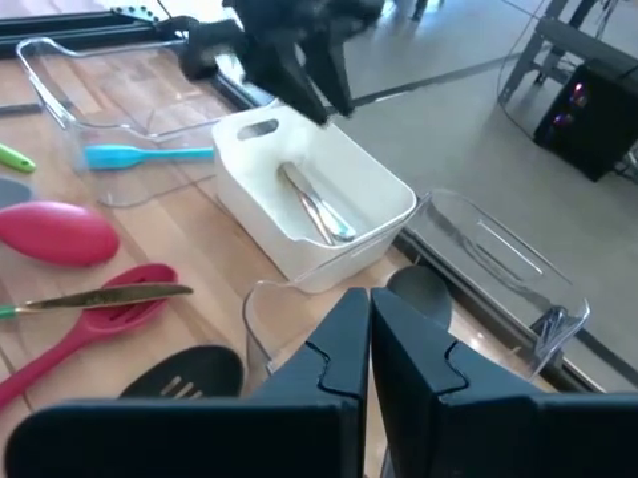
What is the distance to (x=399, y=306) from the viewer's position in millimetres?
92

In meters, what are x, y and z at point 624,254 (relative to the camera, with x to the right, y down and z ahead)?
(1.484, 0.075, 2.037)

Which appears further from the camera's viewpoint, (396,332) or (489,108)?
(489,108)

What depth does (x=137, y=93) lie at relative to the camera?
595 mm

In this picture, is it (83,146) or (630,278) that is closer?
(83,146)

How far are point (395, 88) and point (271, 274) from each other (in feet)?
8.240

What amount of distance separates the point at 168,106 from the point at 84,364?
0.371 m

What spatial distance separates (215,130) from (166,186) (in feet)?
0.309

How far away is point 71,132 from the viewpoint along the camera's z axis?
1.681 ft

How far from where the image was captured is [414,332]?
0.260 ft

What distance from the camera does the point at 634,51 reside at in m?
2.534

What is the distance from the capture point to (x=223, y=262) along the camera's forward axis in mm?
434

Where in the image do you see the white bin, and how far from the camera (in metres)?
(261,211), 0.419 metres

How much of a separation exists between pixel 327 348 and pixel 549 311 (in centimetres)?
40.8

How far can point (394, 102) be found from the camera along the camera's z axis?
8.388 feet

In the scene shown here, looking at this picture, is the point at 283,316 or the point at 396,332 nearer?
the point at 396,332

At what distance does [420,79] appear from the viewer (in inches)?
112.60

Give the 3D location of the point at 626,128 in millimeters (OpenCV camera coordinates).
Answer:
(1627, -587, 2207)
